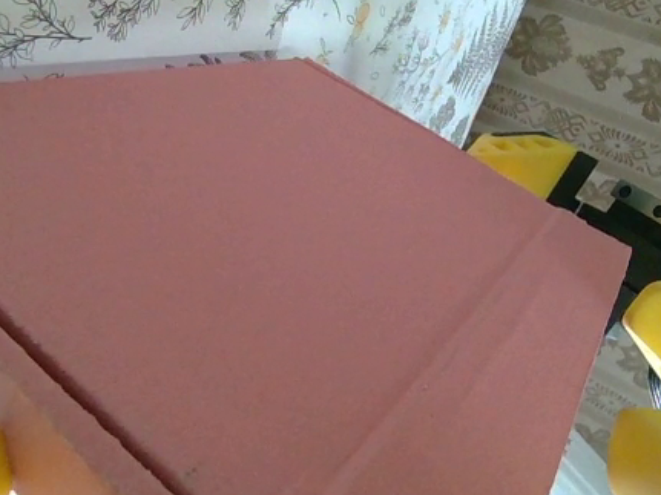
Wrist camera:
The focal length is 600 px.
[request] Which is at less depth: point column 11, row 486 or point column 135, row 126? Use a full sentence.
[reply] Depth-wise, of point column 11, row 486 and point column 135, row 126, the nearer is point column 11, row 486.
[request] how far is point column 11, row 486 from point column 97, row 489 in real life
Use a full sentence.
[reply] The distance from point column 97, row 489 to point column 11, row 486 is 2.5 cm.
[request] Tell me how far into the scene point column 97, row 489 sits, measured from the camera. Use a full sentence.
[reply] The camera sees point column 97, row 489 at a depth of 8.1 cm.
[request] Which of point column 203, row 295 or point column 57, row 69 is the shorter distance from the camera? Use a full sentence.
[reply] Between point column 203, row 295 and point column 57, row 69, the one closer to the camera is point column 203, row 295.
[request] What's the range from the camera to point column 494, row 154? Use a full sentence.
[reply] Along the camera's viewing axis, point column 494, row 154 is 25.6 cm out.
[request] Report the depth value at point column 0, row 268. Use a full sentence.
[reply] Point column 0, row 268 appears at a camera distance of 9.9 cm.
